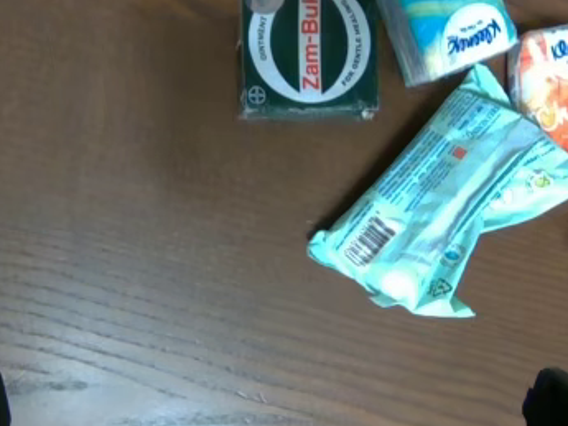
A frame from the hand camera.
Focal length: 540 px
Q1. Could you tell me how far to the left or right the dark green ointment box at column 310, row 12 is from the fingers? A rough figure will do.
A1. 2 cm to the right

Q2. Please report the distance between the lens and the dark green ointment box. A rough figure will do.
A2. ~24 cm

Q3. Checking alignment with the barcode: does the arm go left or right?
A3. Right

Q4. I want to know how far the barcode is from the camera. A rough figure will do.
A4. ~24 cm

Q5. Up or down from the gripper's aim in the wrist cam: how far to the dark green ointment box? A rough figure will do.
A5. 5 cm up

